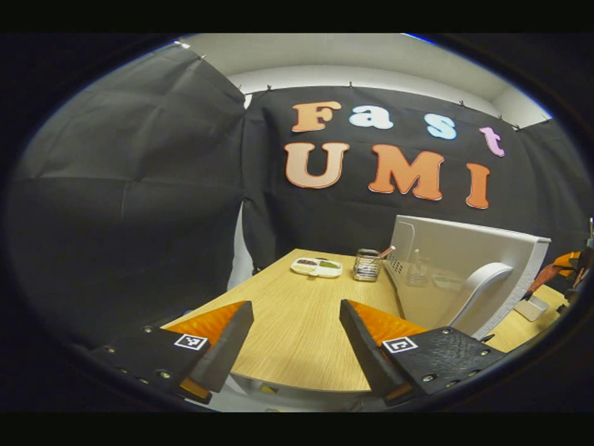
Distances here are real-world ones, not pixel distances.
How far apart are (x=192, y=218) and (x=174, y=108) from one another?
0.583 m

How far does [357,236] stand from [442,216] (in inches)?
16.65

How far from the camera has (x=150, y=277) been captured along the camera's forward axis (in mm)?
605

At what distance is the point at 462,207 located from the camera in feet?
2.196

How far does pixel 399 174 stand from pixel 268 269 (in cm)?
72.7

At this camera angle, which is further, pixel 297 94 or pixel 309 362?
pixel 297 94

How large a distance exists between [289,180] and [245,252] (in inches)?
22.55

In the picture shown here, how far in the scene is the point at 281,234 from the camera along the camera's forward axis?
1.089 meters

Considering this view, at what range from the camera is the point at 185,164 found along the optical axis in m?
0.732

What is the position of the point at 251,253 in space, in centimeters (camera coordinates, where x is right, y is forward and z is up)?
(-27.4, 115.8, -20.9)

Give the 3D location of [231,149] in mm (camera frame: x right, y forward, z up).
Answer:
(-370, 1018, 478)

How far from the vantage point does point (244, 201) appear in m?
1.125

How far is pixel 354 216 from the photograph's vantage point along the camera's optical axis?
35.12 inches

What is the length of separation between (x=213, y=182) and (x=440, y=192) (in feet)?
3.585

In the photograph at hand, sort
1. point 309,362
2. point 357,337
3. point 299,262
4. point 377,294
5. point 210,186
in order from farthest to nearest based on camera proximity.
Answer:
point 210,186
point 299,262
point 377,294
point 309,362
point 357,337

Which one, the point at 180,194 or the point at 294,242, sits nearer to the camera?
the point at 180,194

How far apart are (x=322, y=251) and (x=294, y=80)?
129.3 cm

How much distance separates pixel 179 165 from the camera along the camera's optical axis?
697mm

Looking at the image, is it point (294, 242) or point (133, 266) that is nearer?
point (133, 266)

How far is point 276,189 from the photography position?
1.058 meters

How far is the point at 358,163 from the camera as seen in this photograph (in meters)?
0.880

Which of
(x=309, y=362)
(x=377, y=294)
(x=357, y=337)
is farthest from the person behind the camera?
(x=377, y=294)

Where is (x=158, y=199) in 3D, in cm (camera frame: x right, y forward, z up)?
(-53.1, 62.0, 10.7)
